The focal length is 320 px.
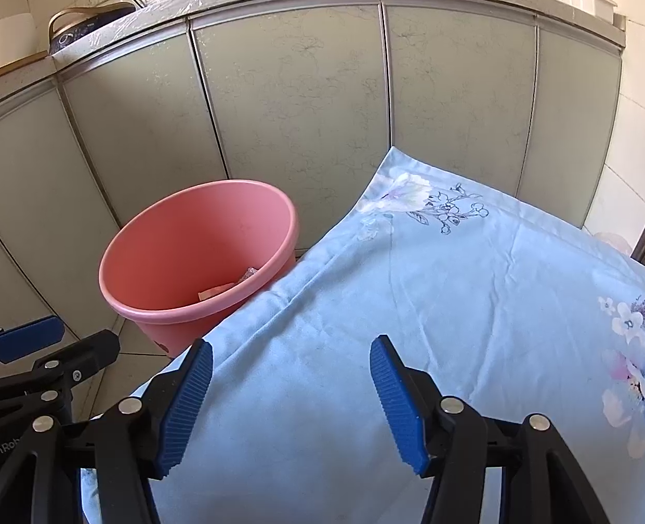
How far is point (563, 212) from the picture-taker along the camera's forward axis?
32.69 inches

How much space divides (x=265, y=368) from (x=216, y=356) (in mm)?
35

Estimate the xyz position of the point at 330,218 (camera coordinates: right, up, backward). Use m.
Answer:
(0.021, 0.114, -0.837)

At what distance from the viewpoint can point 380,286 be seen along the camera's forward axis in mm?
251

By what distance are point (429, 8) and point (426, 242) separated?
550 mm

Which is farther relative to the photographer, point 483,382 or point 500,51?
point 500,51

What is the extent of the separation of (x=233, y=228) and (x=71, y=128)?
0.601 metres

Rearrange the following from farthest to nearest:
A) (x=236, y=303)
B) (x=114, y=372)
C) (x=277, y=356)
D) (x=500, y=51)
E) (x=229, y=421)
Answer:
(x=114, y=372) > (x=500, y=51) > (x=236, y=303) > (x=277, y=356) > (x=229, y=421)

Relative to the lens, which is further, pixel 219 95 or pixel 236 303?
pixel 219 95

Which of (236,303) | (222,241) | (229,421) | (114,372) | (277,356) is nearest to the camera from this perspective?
(229,421)

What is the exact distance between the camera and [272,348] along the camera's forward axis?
216mm

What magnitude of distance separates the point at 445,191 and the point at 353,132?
16.57 inches

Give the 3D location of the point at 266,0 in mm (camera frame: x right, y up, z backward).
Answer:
(-93, 507, -460)

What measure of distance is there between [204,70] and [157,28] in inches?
5.97

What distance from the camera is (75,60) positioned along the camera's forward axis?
0.459m

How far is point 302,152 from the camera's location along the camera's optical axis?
703 millimetres

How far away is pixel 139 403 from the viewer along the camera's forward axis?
70 millimetres

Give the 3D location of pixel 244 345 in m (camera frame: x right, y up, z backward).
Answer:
(-0.053, -0.058, -0.211)

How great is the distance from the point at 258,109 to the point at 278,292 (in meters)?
0.529

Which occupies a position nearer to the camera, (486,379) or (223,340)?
(486,379)

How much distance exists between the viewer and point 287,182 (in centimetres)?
75.6

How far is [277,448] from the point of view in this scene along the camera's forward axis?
0.538 feet

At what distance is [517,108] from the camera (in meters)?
0.617
